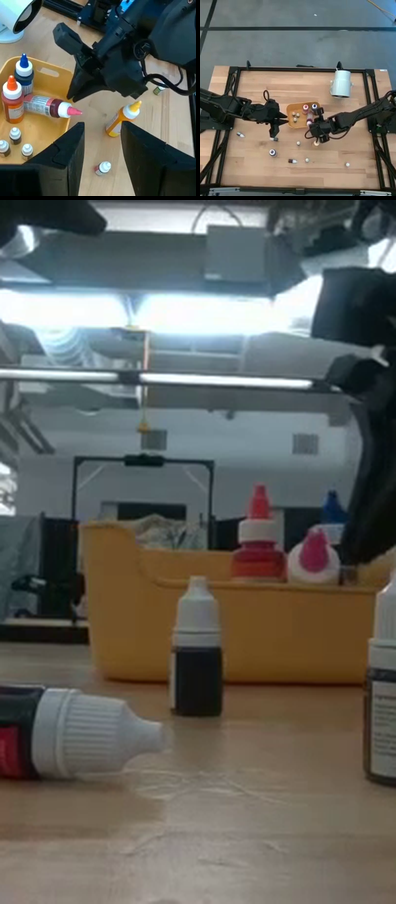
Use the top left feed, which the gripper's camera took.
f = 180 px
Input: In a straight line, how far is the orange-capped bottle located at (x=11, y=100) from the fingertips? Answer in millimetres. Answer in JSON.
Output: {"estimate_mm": 211}
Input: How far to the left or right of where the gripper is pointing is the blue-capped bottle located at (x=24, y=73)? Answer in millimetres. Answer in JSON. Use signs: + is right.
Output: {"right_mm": -114}
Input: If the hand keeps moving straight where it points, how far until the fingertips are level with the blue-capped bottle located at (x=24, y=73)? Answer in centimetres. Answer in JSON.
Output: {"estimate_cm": 19.5}
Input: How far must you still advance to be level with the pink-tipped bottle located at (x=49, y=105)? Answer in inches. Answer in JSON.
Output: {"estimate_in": 7.8}
